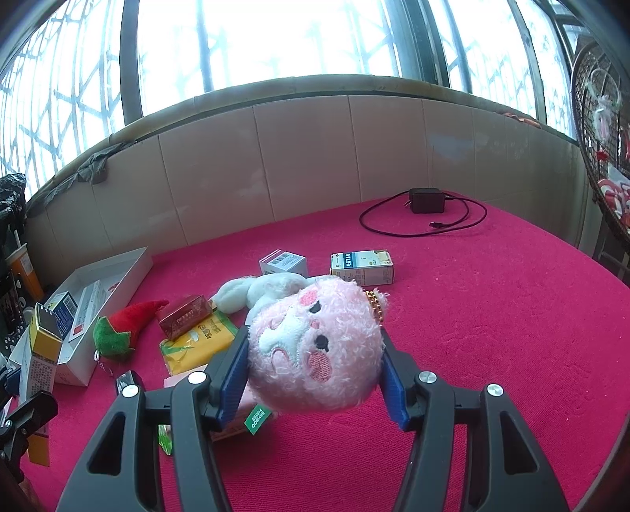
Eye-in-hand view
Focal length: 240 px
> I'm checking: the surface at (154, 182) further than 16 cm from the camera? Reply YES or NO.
YES.
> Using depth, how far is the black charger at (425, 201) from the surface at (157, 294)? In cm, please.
49.1
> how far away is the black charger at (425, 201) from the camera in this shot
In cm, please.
41.1
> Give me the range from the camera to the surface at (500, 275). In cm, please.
23.0
